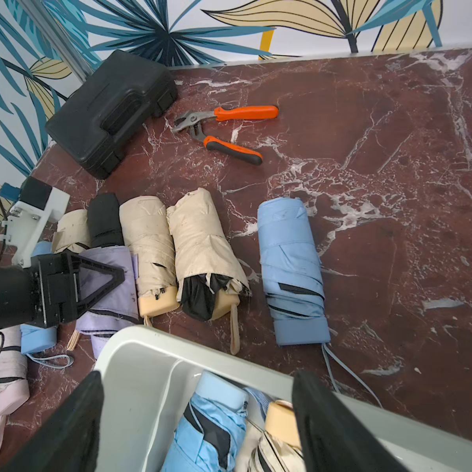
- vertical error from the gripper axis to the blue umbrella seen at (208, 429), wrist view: Down by 17.4 centimetres
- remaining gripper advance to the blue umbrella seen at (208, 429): 8.2 centimetres
